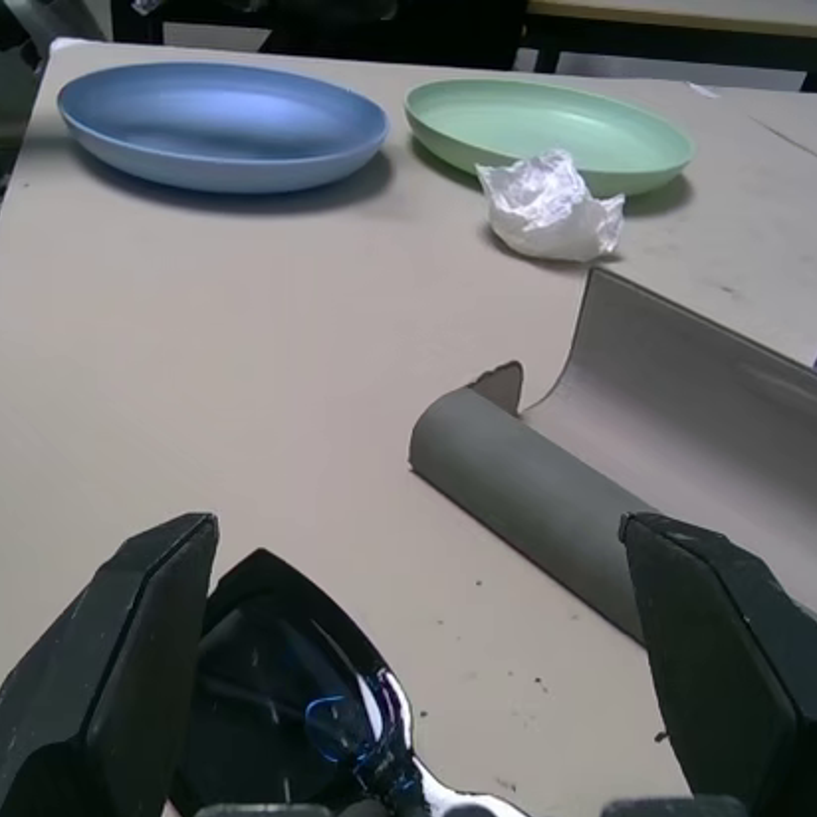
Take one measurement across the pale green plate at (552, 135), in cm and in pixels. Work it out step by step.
Physical span ≈ 18.9 cm
Opposite edges: (407, 109), (688, 161)
Span in the image = sqrt((688 - 407)^2 + (161 - 109)^2) = 286 px
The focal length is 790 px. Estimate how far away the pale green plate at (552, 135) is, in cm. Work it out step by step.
Distance from the camera = focal length * physical span / span in the image = 790 * 18.9 / 286 = 52.2 cm
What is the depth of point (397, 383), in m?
0.303
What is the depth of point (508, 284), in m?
0.383
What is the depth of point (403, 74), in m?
0.685
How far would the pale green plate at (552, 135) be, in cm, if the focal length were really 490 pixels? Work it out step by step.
Distance from the camera = focal length * physical span / span in the image = 490 * 18.9 / 286 = 32.4 cm
